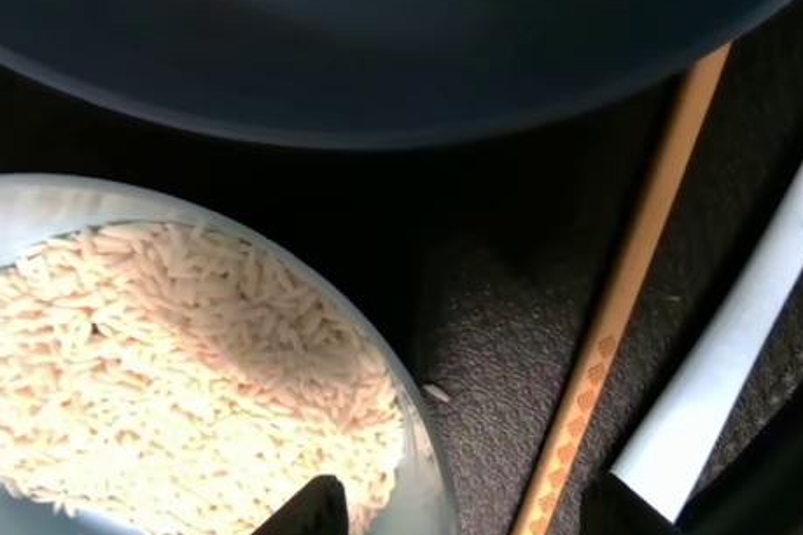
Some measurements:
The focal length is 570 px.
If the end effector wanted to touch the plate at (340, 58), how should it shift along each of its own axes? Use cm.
2.3 centimeters left, 6.7 centimeters up, 4.7 centimeters forward

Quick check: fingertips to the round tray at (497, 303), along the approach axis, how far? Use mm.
about 49 millimeters

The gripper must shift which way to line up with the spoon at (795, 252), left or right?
right

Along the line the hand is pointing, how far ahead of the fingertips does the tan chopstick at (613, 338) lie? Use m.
about 0.045 meters

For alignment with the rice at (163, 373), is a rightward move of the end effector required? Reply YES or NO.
NO

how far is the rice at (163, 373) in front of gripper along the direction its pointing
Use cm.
about 3.1 centimeters

